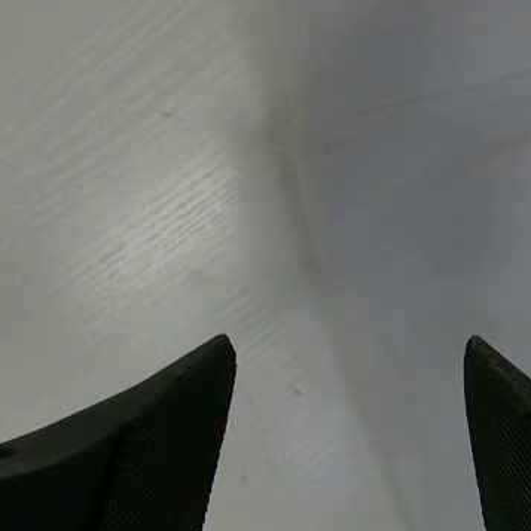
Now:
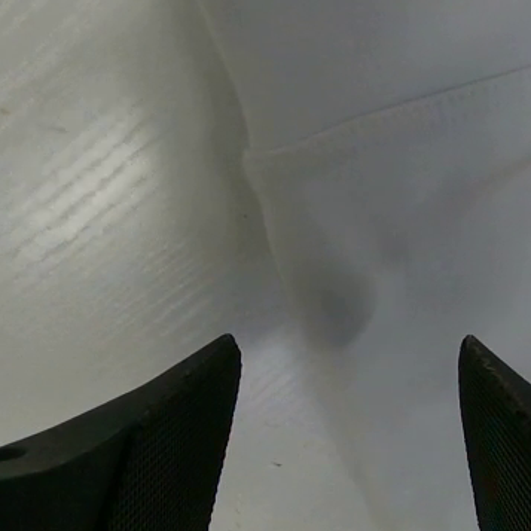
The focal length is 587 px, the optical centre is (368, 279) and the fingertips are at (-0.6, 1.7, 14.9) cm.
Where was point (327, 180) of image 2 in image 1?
[345, 157]
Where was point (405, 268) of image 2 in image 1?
[402, 234]
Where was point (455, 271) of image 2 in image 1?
[441, 240]
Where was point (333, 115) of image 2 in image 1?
[351, 108]
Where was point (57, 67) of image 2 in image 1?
[169, 71]
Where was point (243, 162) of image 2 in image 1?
[285, 138]
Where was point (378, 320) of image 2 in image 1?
[382, 277]
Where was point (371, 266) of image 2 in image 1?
[377, 231]
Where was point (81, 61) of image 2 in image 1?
[185, 68]
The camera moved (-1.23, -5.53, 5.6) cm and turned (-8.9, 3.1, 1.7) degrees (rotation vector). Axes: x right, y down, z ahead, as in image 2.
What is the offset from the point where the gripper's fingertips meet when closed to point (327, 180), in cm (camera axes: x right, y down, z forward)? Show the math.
Same point in image 1: (345, 157)
Lens distortion: small
Corrected for the turn = (345, 157) rotated by (8.9, -3.1, -1.7) degrees = (306, 58)
Parallax in y = 58 - 180 = -122 px
Pixels from centre = 58 - 279 = -221 px
Depth = (focal length × move down - pixels from centre × move ahead) / parallax = (587 × (-5.53) - (-221) × 5.6) / (-122) = (-3246.11 - (-1237.6)) / (-122) = -2008.51 / (-122) = 16.5 cm
Right of the camera = (x - centre x) × depth / focal length = (327 - 368) × 16.5 / 587 = -1.2 cm
Down from the camera = (y - centre y) × depth / focal length = (180 - 279) × 16.5 / 587 = -2.8 cm
From the fingertips = (right, down, depth) - fingertips = (-1.2, -2.8, 16.5) - (-0.6, 1.7, 14.9) = (-0.6, -4.5, 1.6) cm
Would closing now pinch that exact spot? no
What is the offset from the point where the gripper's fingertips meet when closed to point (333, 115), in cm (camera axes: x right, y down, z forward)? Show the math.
Same point in image 1: (351, 108)
Lens distortion: small
Corrected for the turn = (351, 108) rotated by (8.9, -3.1, -1.7) degrees = (310, 4)
Parallax in y = 4 - 115 = -111 px
Pixels from centre = 4 - 279 = -275 px
Depth = (focal length × move down - pixels from centre × move ahead) / parallax = (587 × (-5.53) - (-275) × 5.6) / (-111) = (-3246.11 - (-1540)) / (-111) = -1706.11 / (-111) = 15.4 cm
Right of the camera = (x - centre x) × depth / focal length = (333 - 368) × 15.4 / 587 = -0.9 cm
Down from the camera = (y - centre y) × depth / focal length = (115 - 279) × 15.4 / 587 = -4.3 cm
From the fingertips = (right, down, depth) - fingertips = (-0.9, -4.3, 15.4) - (-0.6, 1.7, 14.9) = (-0.3, -6.0, 0.5) cm
Would closing now pinch that exact spot? no
